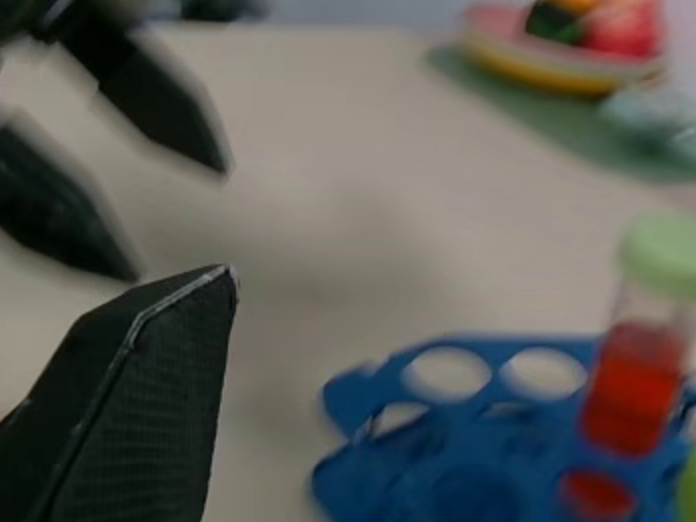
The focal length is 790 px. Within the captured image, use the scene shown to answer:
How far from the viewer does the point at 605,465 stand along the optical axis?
0.245 m

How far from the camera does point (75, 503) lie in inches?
2.47

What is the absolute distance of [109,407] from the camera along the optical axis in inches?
2.69

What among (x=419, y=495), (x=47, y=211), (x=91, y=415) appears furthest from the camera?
(x=419, y=495)

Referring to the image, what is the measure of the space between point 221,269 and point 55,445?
0.038 metres

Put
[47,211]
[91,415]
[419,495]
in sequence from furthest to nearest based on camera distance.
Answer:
[419,495], [47,211], [91,415]

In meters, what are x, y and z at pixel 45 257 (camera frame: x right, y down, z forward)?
(-0.071, -0.001, 0.195)

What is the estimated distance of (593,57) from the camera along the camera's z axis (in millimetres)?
690

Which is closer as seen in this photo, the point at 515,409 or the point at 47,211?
the point at 47,211

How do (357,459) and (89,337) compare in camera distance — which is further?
(357,459)

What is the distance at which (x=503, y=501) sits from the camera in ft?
0.762

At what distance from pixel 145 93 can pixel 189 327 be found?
0.668 ft

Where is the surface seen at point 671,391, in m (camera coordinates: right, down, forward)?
(0.103, 0.041, 0.243)

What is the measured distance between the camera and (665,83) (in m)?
0.717

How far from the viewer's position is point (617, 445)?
249 millimetres

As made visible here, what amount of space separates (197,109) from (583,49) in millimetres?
531

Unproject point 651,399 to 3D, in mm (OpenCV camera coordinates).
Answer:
(95, 44, 241)

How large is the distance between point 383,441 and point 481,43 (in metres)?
0.531

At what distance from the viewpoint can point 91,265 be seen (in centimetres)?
19.6

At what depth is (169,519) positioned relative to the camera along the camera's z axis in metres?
0.079

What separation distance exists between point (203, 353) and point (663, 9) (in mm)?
731
